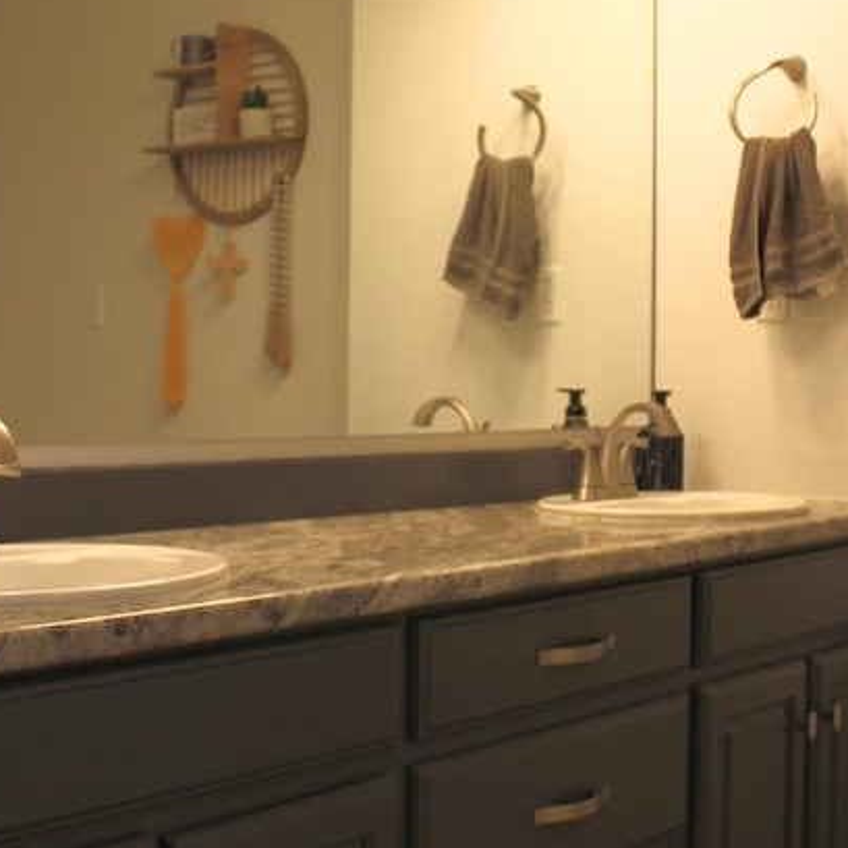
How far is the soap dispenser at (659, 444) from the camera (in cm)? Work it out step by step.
Edges: (659, 389), (658, 492)
Actual size ≈ 18.7 cm
Size in the image = √((659 - 658)² + (492 - 389)²) = 103 px
Focal length ≈ 1770 px
Distance from the camera = focal length × actual size / size in the image = 1770 × 18.7 / 103 = 321.3 cm
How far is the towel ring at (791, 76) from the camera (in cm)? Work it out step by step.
Edges: (727, 110), (818, 110)
Actual size ≈ 16.3 cm
Size in the image = 818 - 727 = 91 px
Distance from the camera = focal length × actual size / size in the image = 1770 × 16.3 / 91 = 317.0 cm
